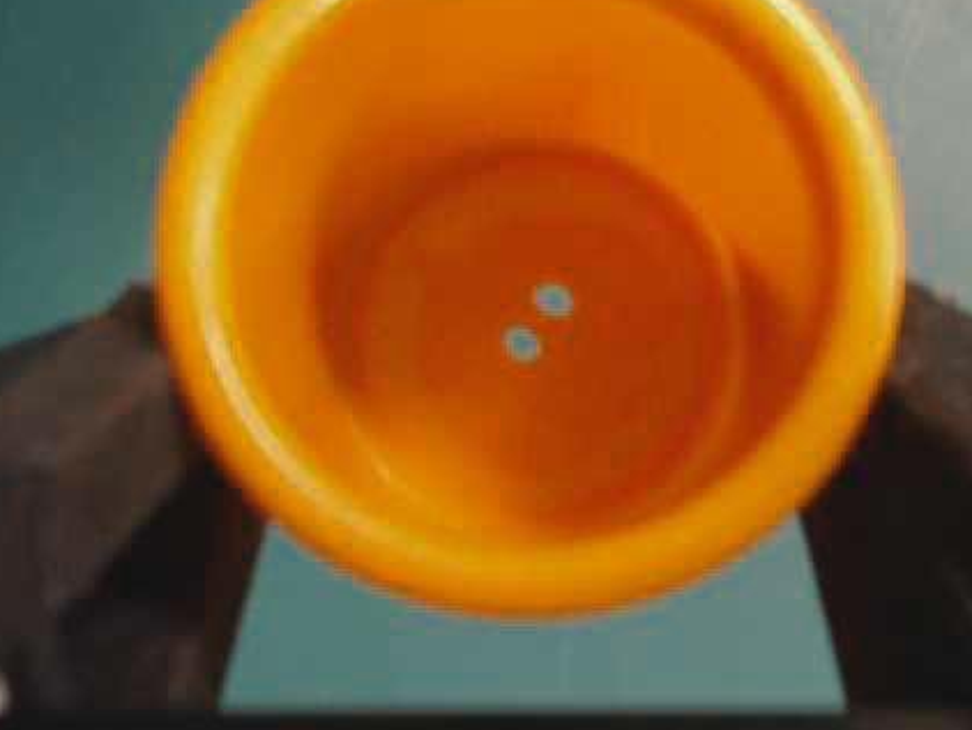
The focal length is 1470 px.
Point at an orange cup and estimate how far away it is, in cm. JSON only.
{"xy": [533, 252], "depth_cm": 15.9}
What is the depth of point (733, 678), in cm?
32.9
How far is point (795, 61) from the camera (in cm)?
11.5
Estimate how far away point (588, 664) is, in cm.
33.0
